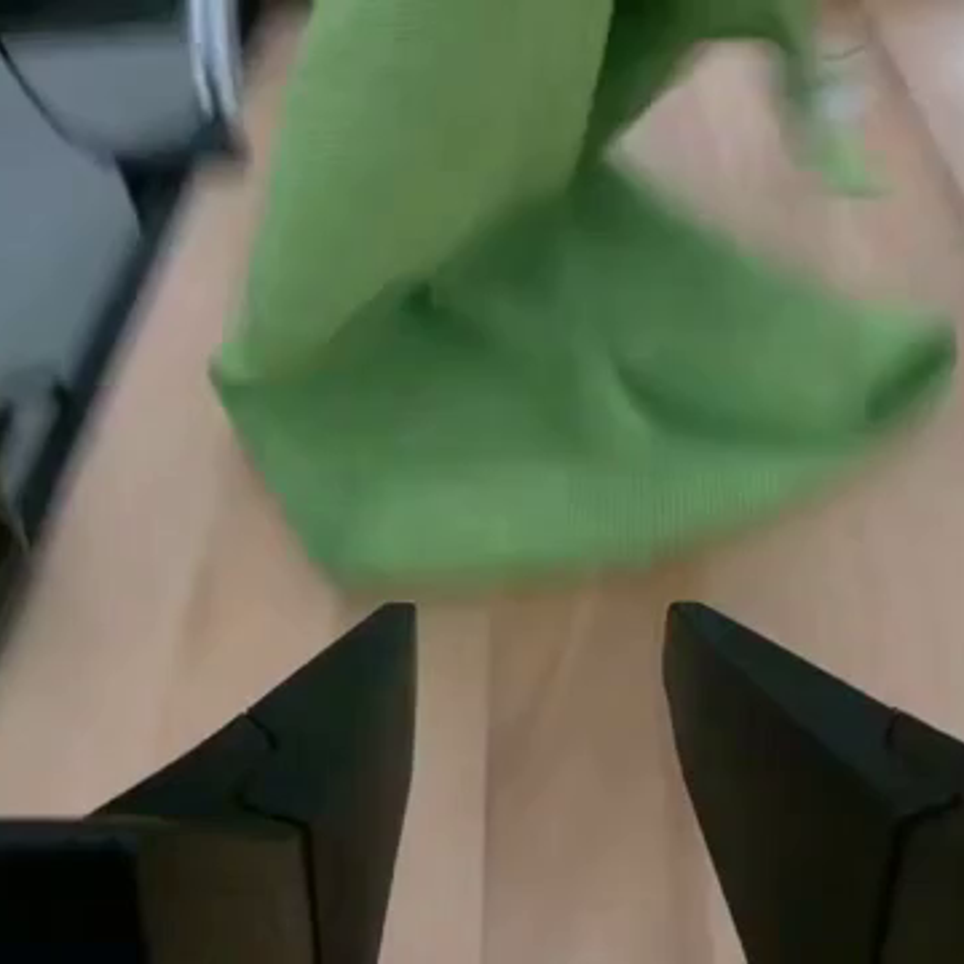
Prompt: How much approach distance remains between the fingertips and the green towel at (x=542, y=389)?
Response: 18.9 cm.

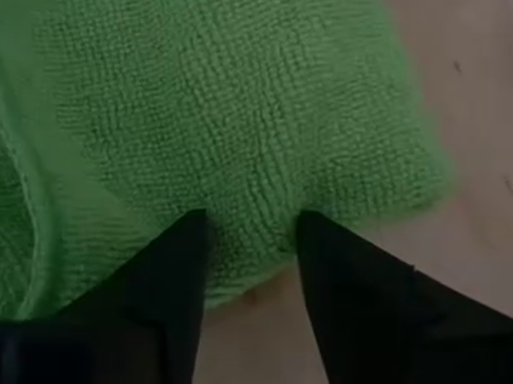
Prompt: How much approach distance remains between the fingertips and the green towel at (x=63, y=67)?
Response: 2.0 cm.

